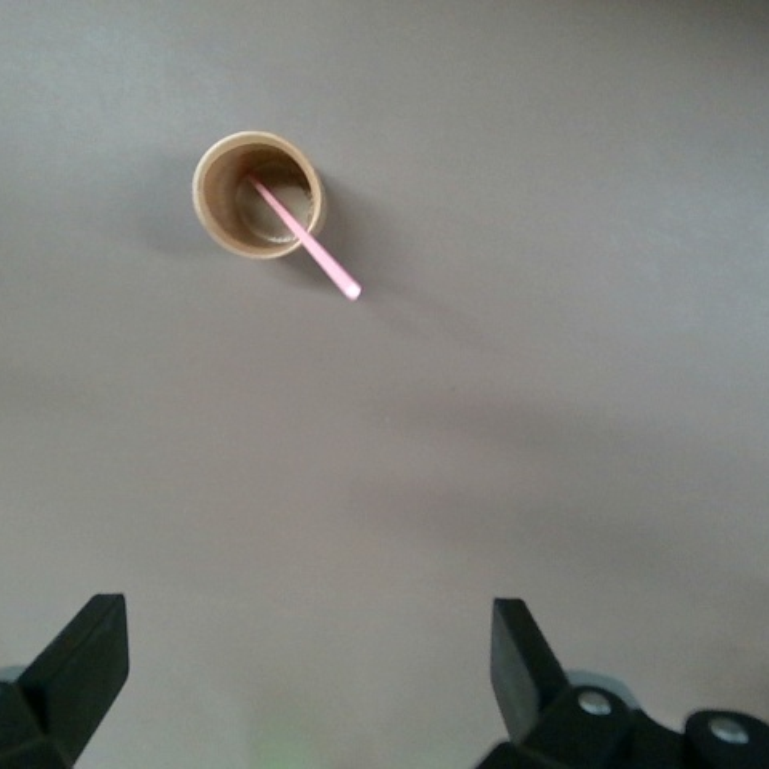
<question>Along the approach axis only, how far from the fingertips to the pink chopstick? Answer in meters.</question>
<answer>0.224</answer>
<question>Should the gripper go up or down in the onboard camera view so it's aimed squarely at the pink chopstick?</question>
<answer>up</answer>
